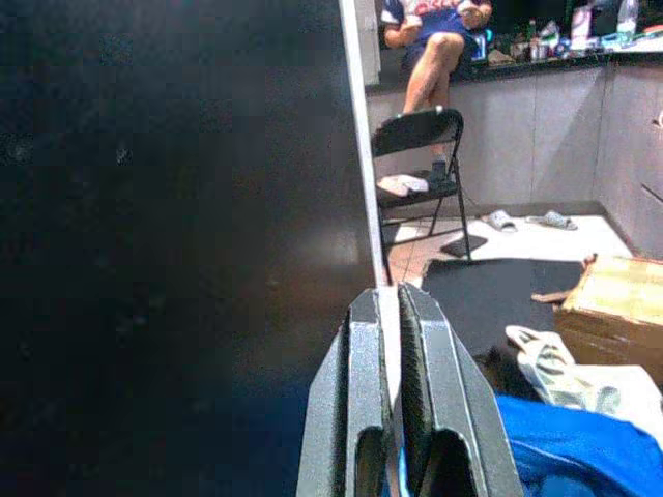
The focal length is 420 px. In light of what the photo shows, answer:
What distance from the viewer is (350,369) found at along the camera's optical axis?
7.8 centimetres

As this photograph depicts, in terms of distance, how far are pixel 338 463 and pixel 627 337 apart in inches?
53.52

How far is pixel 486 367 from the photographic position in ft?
1.853

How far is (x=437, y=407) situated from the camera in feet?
0.226

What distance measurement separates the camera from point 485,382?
76 mm

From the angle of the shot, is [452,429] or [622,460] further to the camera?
[622,460]

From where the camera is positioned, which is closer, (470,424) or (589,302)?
(470,424)

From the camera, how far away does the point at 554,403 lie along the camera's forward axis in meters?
0.500

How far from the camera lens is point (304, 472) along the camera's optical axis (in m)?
0.065

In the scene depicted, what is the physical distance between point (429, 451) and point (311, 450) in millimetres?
19

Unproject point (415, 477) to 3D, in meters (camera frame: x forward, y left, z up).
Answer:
(0.073, -0.014, -0.039)

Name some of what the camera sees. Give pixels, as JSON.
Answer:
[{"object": "folding chair", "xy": [421, 135]}, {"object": "dark panel", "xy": [166, 237]}, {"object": "person", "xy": [435, 26]}]

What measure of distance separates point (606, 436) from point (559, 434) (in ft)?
0.152

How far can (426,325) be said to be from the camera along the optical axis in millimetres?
83

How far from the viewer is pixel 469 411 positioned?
0.227 ft

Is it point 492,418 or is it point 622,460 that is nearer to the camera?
point 492,418

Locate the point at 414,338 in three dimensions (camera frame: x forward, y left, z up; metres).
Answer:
(0.082, -0.015, -0.017)
